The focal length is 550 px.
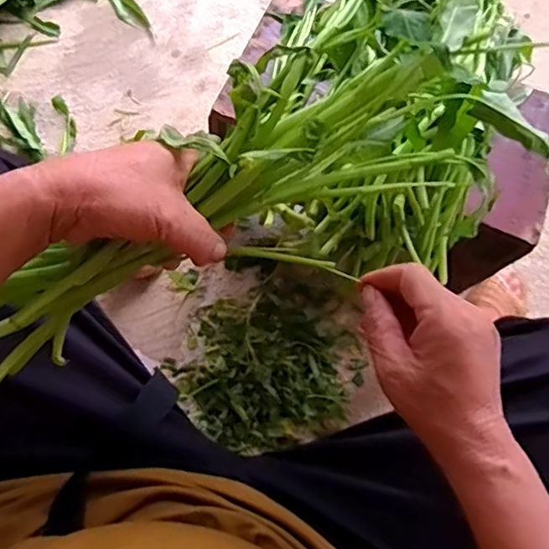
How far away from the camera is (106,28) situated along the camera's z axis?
0.99 m

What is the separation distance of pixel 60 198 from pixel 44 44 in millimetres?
858

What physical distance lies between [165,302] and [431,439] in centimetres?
62.9

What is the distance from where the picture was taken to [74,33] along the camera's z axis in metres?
0.98

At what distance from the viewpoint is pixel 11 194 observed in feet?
0.89

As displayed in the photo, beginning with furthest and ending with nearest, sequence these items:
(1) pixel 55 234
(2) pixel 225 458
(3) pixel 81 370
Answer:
(2) pixel 225 458 → (3) pixel 81 370 → (1) pixel 55 234

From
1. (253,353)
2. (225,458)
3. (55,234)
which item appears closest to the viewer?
(55,234)

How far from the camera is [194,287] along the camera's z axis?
2.930ft

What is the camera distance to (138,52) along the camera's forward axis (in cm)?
98.4

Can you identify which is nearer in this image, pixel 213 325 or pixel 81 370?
pixel 81 370

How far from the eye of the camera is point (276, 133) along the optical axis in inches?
12.55

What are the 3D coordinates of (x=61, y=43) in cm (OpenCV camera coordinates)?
(-40.2, -43.7, 97.2)

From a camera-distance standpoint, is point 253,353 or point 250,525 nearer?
point 250,525

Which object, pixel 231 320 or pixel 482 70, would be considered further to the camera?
pixel 231 320

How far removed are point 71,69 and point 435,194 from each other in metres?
0.77

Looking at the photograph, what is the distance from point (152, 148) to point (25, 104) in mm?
775

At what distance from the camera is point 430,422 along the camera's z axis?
31.2 centimetres

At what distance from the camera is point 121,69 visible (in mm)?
975

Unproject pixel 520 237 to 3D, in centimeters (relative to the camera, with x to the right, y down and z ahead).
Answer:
(26.5, -4.3, 60.2)

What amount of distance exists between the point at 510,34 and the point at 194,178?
45.0cm

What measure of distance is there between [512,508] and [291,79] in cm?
25.7

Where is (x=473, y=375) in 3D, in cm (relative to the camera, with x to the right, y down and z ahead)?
(10.6, 5.3, 30.6)

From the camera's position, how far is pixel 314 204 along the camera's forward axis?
1.795ft
